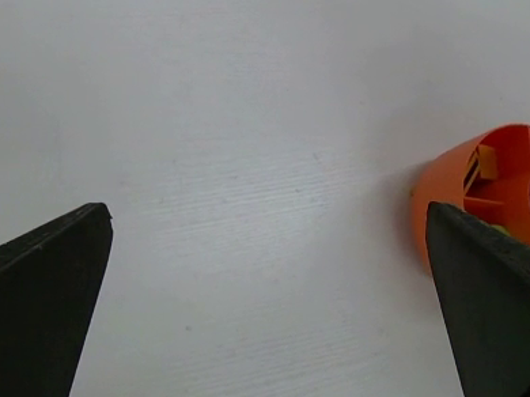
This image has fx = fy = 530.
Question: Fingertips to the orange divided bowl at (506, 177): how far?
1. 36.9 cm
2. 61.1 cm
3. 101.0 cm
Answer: 1. 36.9 cm

